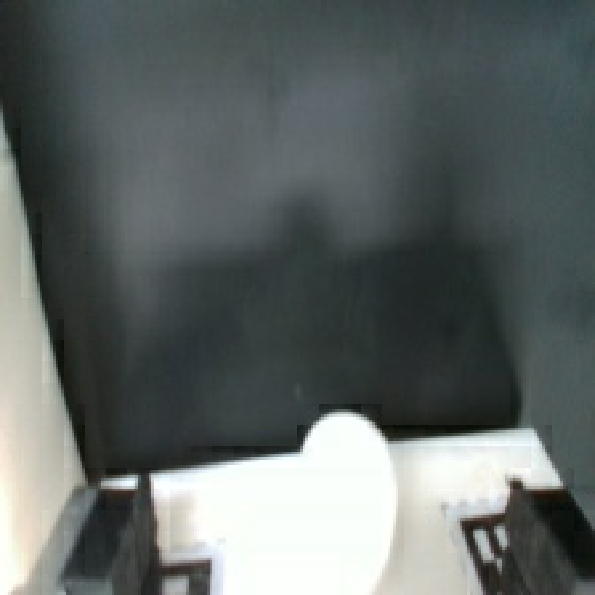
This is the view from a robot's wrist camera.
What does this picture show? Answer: It shows a blurry close view of a dark surface with a shadow on it, above a rounded white shape and the dark parts of a gripper.
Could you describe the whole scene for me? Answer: A dark, nearly black surface with a soft shadow on it fills most of the view. Along the bottom there is a bright white area with a rounded white shape in the middle, and dark gripper parts beside black-and-white patterned markers at the lower left and right. A pale strip runs down the left edge, and the image is rather blurry.
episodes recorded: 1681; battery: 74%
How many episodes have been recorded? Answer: 1681 episodes have been recorded.
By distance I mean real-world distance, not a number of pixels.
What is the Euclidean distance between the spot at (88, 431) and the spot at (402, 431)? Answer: Roughly 78 mm.
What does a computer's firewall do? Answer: It blocks unwanted network traffic.
